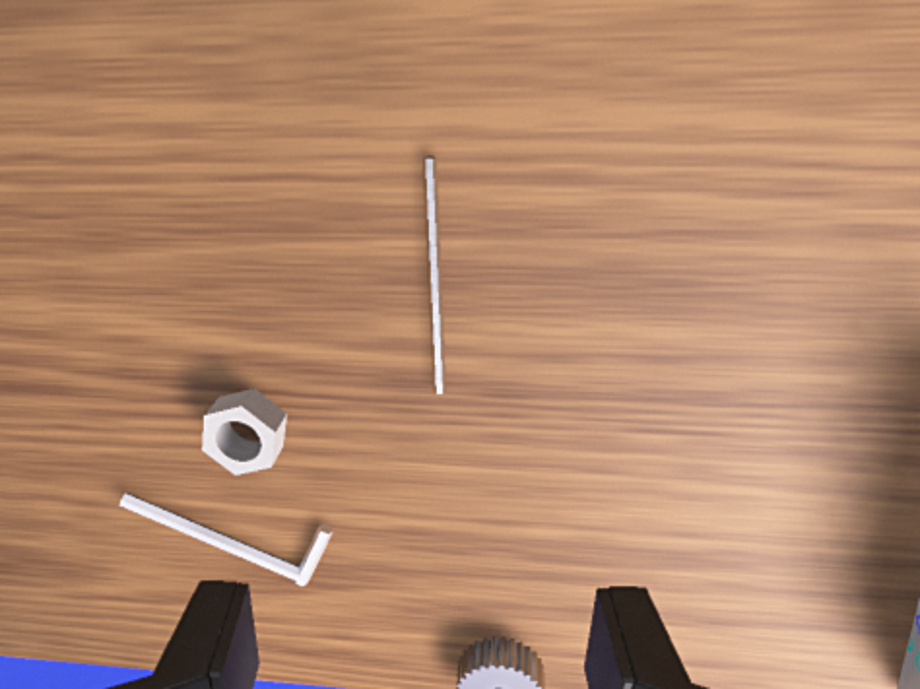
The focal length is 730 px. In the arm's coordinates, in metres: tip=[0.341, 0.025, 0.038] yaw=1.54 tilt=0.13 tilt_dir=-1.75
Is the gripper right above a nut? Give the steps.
Nut: pixel (235, 445)
Spot straight below the gripper: (467, 371)
Error right in the image ≈ -0.083 m
Error up in the image ≈ -0.034 m
Image right, in the arm's axes = (cos(yaw), sin(yaw)) = (cos(1.54), sin(1.54)) = (0.031, 1.000)
Image up, in the arm's axes = (-sin(yaw), cos(yaw)) = (-1.000, 0.031)
Move = error right * image right + error up * image up = -0.083 * (0.031, 1.000) + (-0.034) * (-1.000, 0.031) = (0.031, -0.084) m
Target = tip + move = (0.341, 0.025) + (0.031, -0.084) = (0.372, -0.059) m
Distance to move = sqrt(0.031^2 + (-0.084)^2) = 0.090 m
Lined up (within 0.02 m)? 0.090 >= 0.02, so no
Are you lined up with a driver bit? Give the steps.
Driver bit: pixel (435, 272)
Spot straight below the gripper: (467, 371)
Error right in the image ≈ -0.011 m
Error up in the image ≈ 0.036 m
Image right, in the arm's axes = (cos(yaw), sin(yaw)) = (cos(1.54), sin(1.54)) = (0.031, 1.000)
Image up, in the arm's axes = (-sin(yaw), cos(yaw)) = (-1.000, 0.031)
Move = error right * image right + error up * image up = -0.011 * (0.031, 1.000) + 0.036 * (-1.000, 0.031) = (-0.036, -0.010) m
Target = tip + move = (0.341, 0.025) + (-0.036, -0.010) = (0.305, 0.015) m
Distance to move = sqrt((-0.036)^2 + (-0.010)^2) = 0.037 m
Lined up (within 0.02 m)? 0.037 >= 0.02, so no
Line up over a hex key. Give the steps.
Hex key: pixel (233, 544)
Spot straight below the gripper: (467, 371)
Error right in the image ≈ -0.090 m
Error up in the image ≈ -0.083 m
Image right, in the arm's axes = (cos(yaw), sin(yaw)) = (cos(1.54), sin(1.54)) = (0.031, 1.000)
Image up, in the arm's axes = (-sin(yaw), cos(yaw)) = (-1.000, 0.031)
Move = error right * image right + error up * image up = -0.090 * (0.031, 1.000) + (-0.083) * (-1.000, 0.031) = (0.080, -0.093) m
Target = tip + move = (0.341, 0.025) + (0.080, -0.093) = (0.421, -0.068) m
Distance to move = sqrt(0.080^2 + (-0.093)^2) = 0.123 m
Lined up already (within 0.02 m)? 0.123 >= 0.02, so no
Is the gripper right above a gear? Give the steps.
Gear: pixel (501, 682)
Spot straight below the gripper: (467, 371)
Error right in the image ≈ 0.020 m
Error up in the image ≈ -0.130 m
Image right, in the arm's axes = (cos(yaw), sin(yaw)) = (cos(1.54), sin(1.54)) = (0.031, 1.000)
Image up, in the arm's axes = (-sin(yaw), cos(yaw)) = (-1.000, 0.031)
Move = error right * image right + error up * image up = 0.020 * (0.031, 1.000) + (-0.130) * (-1.000, 0.031) = (0.131, 0.016) m
Target = tip + move = (0.341, 0.025) + (0.131, 0.016) = (0.472, 0.041) m
Distance to move = sqrt(0.131^2 + 0.016^2) = 0.132 m
Lined up (within 0.02 m)? 0.132 >= 0.02, so no
